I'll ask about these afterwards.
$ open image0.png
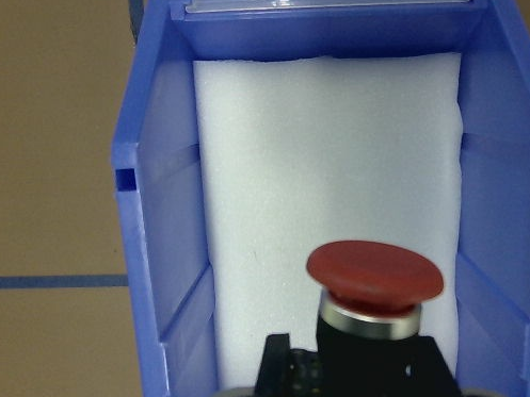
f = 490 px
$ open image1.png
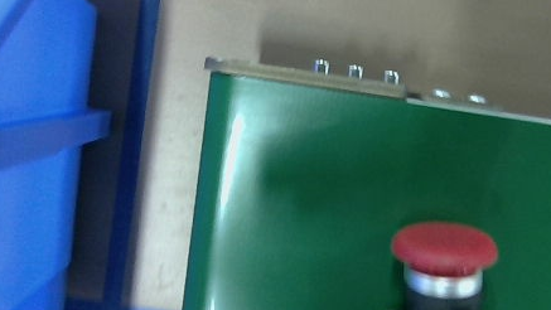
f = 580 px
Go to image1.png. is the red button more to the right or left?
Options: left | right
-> right
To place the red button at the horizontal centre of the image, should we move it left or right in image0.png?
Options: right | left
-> left
